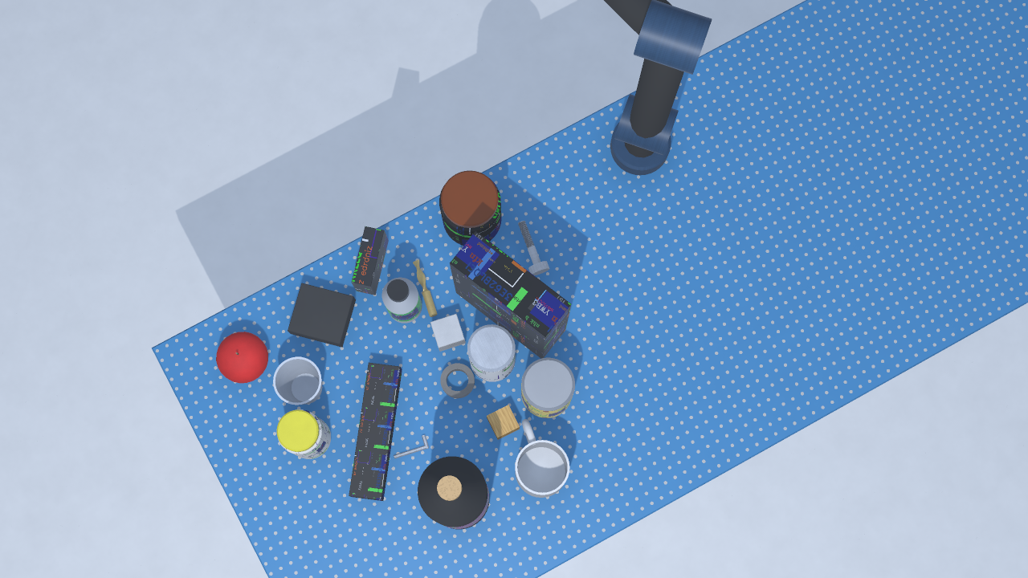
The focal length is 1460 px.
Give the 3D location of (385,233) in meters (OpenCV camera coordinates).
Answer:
(-0.185, -0.080, 2.093)

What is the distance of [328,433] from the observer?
2068 mm

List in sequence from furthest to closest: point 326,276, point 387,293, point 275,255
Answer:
point 275,255 → point 326,276 → point 387,293

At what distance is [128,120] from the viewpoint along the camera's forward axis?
292.2 cm

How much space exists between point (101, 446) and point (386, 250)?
964mm

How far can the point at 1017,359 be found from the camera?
2.832 meters

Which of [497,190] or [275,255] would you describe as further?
[275,255]

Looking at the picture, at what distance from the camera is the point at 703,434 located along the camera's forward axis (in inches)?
82.56

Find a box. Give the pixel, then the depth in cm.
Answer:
(369, 260), 207.1 cm

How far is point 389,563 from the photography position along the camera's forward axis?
2064 mm

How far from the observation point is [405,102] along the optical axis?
115.28 inches

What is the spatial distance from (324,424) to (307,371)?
0.310 feet

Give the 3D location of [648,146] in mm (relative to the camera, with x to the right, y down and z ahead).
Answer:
(189, -200, 2047)

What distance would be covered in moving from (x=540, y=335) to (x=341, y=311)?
1.089 ft

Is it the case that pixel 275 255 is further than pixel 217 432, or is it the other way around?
pixel 275 255

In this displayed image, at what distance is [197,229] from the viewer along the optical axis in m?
2.881

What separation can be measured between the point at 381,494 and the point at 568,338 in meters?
0.350

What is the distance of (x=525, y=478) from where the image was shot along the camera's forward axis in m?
2.082

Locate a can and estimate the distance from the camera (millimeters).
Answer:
[491, 352], 1996 millimeters
